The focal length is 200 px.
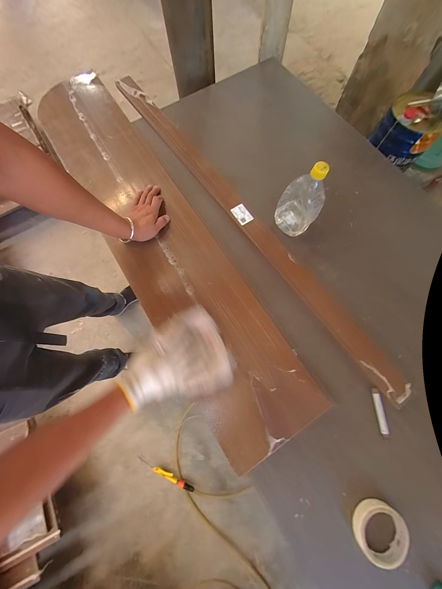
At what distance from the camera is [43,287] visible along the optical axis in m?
0.56

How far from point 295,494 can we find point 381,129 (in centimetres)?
152.1

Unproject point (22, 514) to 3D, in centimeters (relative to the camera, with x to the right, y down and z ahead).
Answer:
(-23.4, 26.0, 24.1)

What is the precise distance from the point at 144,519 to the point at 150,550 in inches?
4.74

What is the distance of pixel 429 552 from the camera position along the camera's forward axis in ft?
1.27

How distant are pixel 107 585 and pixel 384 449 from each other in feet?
4.05

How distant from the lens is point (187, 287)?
1.700ft

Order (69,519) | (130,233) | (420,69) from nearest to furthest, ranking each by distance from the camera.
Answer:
(130,233)
(69,519)
(420,69)

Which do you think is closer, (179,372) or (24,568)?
(179,372)

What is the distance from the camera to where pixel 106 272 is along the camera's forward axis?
3.993ft

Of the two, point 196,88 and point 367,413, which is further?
point 196,88

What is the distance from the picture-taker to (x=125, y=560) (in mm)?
863

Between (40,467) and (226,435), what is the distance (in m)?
0.31

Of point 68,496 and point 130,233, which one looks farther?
point 68,496

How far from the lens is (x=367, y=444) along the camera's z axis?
0.43m

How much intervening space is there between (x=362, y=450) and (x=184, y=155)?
0.88 m

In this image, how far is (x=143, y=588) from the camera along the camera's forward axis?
834 mm

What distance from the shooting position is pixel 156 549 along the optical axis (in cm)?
88.3

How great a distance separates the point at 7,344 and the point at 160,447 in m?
0.83

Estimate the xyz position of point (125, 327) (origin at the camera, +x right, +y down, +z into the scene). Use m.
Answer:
(-0.533, 0.184, 1.137)

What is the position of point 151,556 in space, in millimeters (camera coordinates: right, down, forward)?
(-296, 1124, 876)

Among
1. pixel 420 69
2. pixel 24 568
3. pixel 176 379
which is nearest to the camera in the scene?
pixel 176 379

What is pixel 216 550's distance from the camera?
88.4 centimetres
